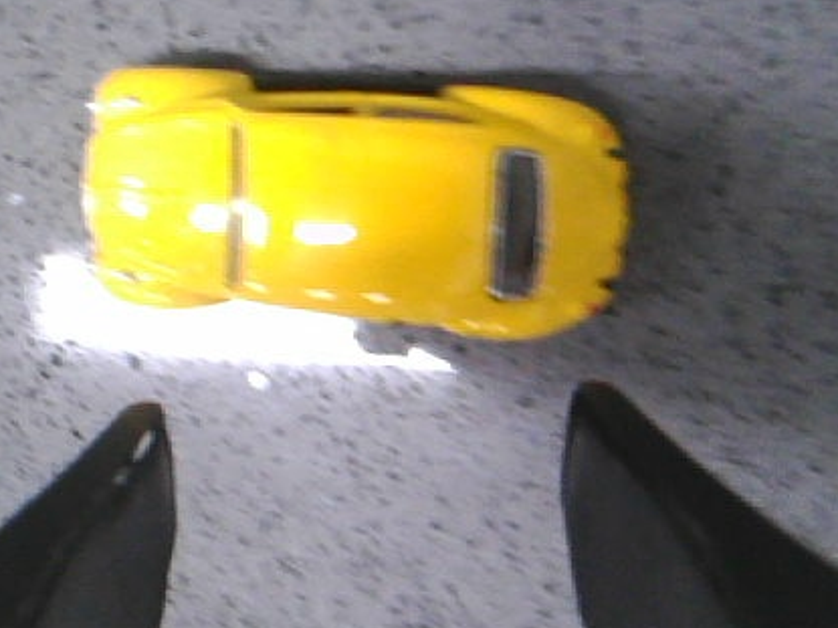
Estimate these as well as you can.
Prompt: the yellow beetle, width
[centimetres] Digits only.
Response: 4.0

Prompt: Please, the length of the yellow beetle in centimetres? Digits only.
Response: 10.3

